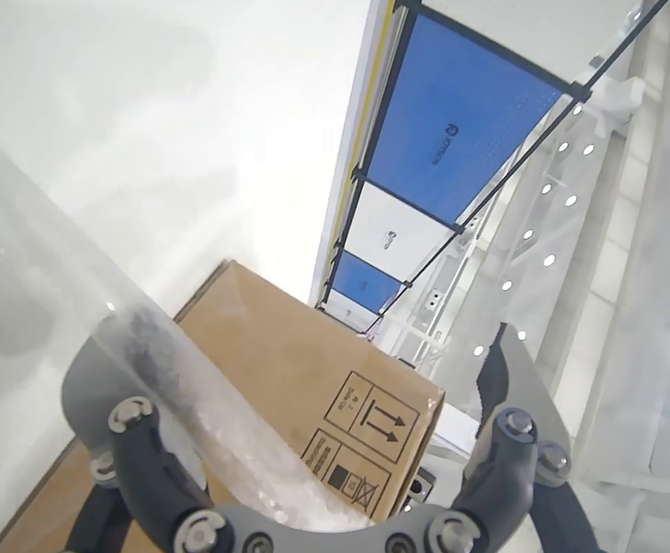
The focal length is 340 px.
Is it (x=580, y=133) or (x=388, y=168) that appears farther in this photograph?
(x=580, y=133)

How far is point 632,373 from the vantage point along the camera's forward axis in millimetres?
7052

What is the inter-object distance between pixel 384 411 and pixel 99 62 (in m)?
0.192

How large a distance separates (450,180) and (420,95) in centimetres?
71.0

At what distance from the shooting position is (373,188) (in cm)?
336.0

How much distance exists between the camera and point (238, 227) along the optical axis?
0.724 ft

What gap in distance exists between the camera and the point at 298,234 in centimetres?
35.3

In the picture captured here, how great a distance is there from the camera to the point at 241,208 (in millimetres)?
211

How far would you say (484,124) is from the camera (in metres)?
2.306

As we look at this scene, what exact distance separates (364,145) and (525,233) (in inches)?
328.25

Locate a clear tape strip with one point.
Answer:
[202, 399]

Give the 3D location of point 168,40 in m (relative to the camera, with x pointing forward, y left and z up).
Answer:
(0.107, 0.051, 0.072)

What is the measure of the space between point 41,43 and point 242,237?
161 millimetres

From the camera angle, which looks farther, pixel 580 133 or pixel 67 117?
pixel 580 133

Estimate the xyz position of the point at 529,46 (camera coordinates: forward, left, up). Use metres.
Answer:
(1.836, -1.021, 1.211)

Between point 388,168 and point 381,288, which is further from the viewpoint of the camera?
point 381,288

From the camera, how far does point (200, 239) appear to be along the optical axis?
0.186 meters

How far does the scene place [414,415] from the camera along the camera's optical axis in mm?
193
